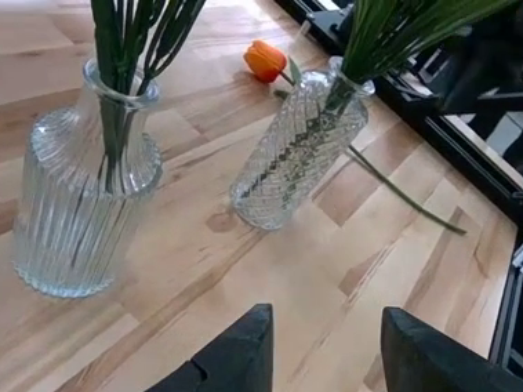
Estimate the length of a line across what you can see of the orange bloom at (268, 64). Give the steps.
Real span ≈ 4.2 cm
Endpoints: (247, 49), (280, 73)
Span in pixels = √((280 − 247)² + (73 − 49)²) = 41 px
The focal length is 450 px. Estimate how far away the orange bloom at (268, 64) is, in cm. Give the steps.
Distance from the camera = focal length × real span ÷ span in pixels = 450 × 4.2 ÷ 41 = 46.1 cm
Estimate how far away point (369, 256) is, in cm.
41.0
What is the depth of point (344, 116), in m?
0.29
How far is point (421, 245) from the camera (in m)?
0.47
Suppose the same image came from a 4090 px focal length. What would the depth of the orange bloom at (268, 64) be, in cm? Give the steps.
Distance from the camera = focal length × real span ÷ span in pixels = 4090 × 4.2 ÷ 41 = 419.0 cm
